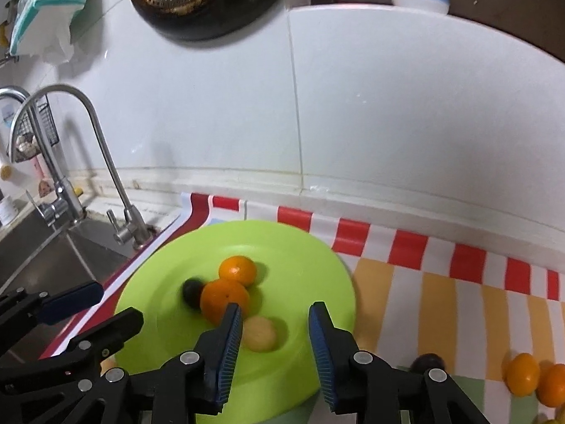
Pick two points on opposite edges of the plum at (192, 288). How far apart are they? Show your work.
Real size ≈ 2.9 cm
Opposite edges: (188, 307), (195, 277)
Size in the image = √((195 - 188)² + (307 - 277)²) = 31 px
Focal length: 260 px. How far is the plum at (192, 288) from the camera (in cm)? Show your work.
Depth = focal length · real size / size in the image = 260 · 2.9 / 31 = 24.3 cm
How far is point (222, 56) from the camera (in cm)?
22.2
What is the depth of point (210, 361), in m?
0.075
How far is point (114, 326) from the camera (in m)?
0.118
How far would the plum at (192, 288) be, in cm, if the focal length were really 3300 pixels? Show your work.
Depth = focal length · real size / size in the image = 3300 · 2.9 / 31 = 308.7 cm
